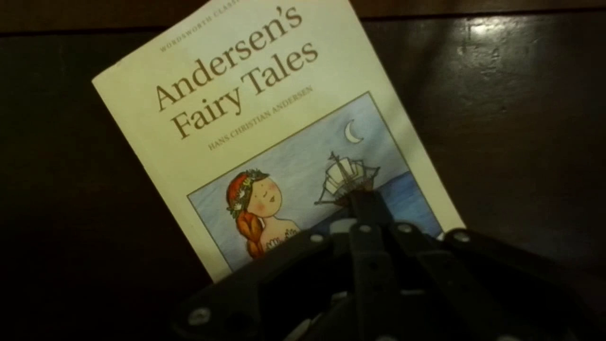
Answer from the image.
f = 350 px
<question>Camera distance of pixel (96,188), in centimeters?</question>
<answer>19.7 cm</answer>
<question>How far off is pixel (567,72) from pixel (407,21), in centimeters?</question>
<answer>8.3 cm</answer>
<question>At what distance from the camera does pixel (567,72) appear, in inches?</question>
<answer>6.8 in</answer>
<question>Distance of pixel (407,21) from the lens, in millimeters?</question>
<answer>175 mm</answer>
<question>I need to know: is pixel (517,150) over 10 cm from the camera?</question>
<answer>yes</answer>
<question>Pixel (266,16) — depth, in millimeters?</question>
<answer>178 mm</answer>
